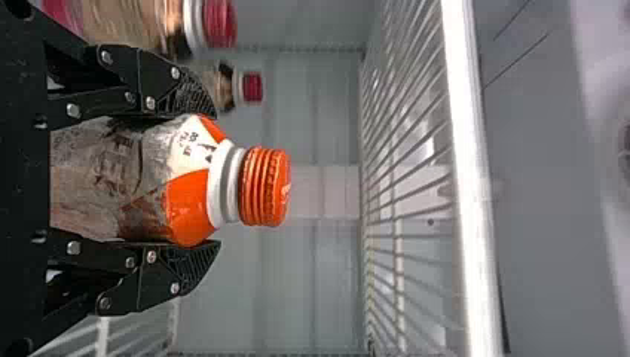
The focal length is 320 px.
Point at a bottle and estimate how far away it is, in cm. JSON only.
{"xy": [156, 180], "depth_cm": 13.1}
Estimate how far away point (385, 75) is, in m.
0.362
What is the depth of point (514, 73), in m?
0.439
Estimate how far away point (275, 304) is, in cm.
48.2
